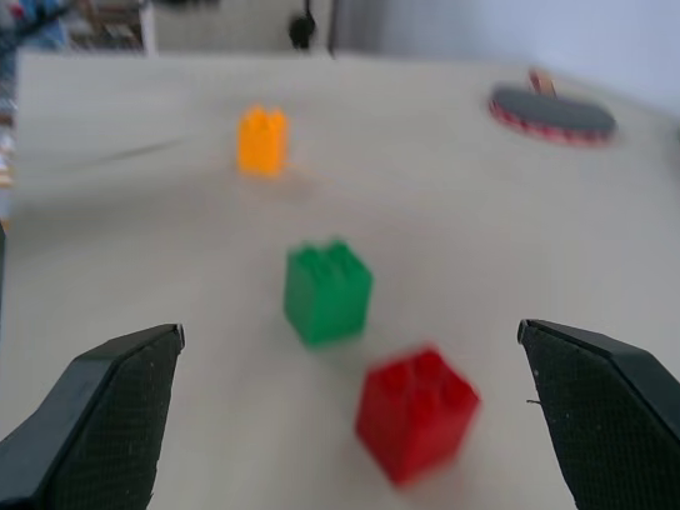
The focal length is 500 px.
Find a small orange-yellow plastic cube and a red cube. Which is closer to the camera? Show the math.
Small orange-yellow plastic cube: at (261, 128), depth ~ 36.2 cm
Red cube: at (418, 409), depth ~ 16.9 cm
Comparison: 16.9 < 36.2
Closer: red cube
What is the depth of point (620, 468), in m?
0.071
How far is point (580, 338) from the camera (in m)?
0.086
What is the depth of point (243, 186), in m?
0.361
